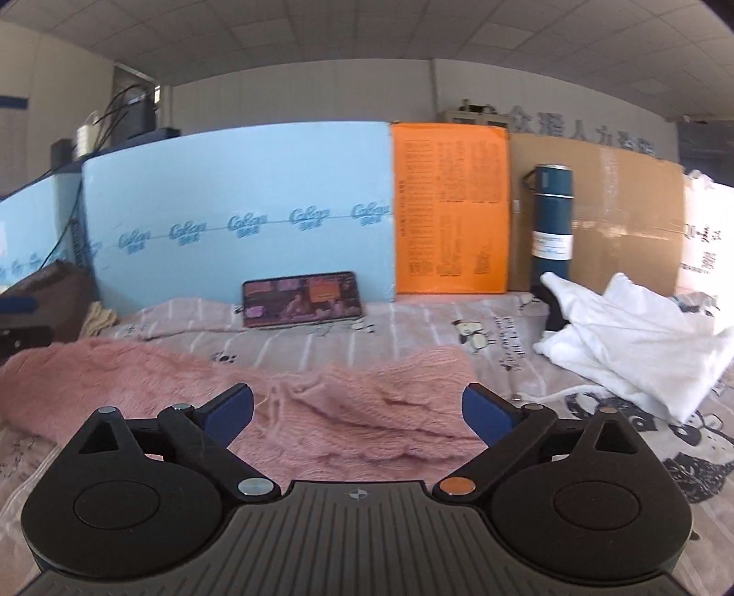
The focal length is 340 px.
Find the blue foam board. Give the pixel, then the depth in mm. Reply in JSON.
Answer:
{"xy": [239, 220], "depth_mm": 433}

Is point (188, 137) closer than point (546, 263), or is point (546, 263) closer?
point (188, 137)

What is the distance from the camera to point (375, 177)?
1.497 feet

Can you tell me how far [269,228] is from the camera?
446mm

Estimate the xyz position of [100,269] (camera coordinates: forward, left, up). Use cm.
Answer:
(40.3, 37.6, 5.4)

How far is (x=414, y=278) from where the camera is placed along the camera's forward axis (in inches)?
21.95

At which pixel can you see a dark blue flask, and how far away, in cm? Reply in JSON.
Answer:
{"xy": [551, 225], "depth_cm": 43.6}

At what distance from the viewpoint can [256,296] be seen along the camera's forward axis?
1.467ft

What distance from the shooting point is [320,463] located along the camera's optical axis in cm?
19.3

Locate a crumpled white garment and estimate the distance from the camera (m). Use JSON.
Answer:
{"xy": [633, 335], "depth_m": 0.269}

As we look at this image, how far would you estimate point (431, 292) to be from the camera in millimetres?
558

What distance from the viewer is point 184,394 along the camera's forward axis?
24.5cm

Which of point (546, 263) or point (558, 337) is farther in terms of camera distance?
point (546, 263)

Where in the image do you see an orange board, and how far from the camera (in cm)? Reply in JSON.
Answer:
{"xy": [452, 211], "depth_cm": 51.6}

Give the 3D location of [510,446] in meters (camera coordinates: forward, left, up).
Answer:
(0.068, -0.035, -0.032)

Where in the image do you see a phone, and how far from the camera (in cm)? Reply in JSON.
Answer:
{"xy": [301, 298], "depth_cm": 45.5}

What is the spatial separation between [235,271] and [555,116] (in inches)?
184.79

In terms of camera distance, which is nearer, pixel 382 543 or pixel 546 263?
pixel 382 543

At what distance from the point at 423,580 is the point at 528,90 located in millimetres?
4795

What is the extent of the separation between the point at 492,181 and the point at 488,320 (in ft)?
0.84

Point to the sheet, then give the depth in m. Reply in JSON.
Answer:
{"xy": [413, 330], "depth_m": 0.364}

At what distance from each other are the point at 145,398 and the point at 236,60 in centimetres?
422.7

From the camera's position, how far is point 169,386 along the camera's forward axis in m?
0.25
